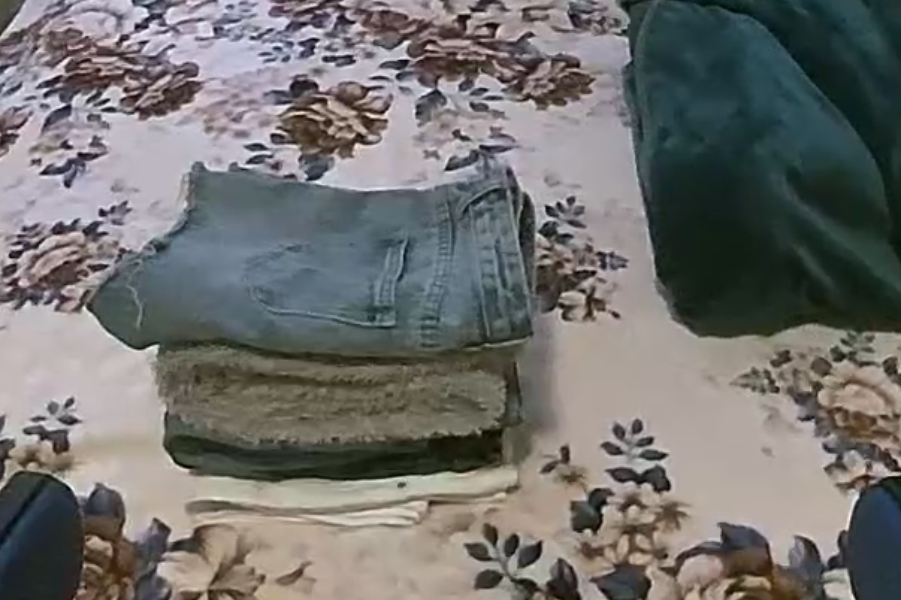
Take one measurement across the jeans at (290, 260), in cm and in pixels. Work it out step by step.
Actual size ≈ 34.8 cm
Endpoints: (120, 264), (533, 256)
Apparent size = √((533 − 120)² + (264 − 256)²) = 413 px
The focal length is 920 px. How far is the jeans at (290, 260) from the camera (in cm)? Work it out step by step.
Depth = focal length × actual size ÷ apparent size = 920 × 34.8 ÷ 413 = 77.5 cm
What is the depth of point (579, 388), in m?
1.01
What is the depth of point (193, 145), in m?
1.37
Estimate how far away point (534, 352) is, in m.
1.05
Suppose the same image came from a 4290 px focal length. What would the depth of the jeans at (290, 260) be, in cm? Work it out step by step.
Depth = focal length × actual size ÷ apparent size = 4290 × 34.8 ÷ 413 = 361.5 cm
